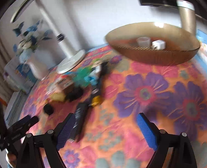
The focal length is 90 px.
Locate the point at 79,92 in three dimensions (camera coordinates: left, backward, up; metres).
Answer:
(0.053, -0.183, -0.018)

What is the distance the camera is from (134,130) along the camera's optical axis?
101mm

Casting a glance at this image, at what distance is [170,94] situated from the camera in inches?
4.38

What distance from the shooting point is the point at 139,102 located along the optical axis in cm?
12.7

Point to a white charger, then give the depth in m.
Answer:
[158, 44], 0.157 m

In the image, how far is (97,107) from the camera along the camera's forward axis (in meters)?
0.15

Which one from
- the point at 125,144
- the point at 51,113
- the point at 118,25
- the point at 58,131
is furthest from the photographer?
the point at 118,25

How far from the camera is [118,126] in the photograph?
0.375 ft

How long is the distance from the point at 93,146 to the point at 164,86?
157 millimetres

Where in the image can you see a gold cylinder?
[187,16]

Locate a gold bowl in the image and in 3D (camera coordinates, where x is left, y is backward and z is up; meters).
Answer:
(153, 54), at (-0.073, -0.105, 0.044)

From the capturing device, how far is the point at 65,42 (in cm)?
31.6

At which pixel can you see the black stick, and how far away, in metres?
(80, 117), 0.137 metres

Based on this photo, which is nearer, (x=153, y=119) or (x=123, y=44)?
(x=153, y=119)

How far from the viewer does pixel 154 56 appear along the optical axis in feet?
0.35

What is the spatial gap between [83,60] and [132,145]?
30.8cm

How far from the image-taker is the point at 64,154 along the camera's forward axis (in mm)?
105

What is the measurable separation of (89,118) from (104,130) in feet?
0.13

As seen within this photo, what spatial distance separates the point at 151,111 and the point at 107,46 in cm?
29.0

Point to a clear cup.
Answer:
[143,41]

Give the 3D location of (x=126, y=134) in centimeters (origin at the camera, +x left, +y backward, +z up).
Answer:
(-3.2, -10.2, -7.1)
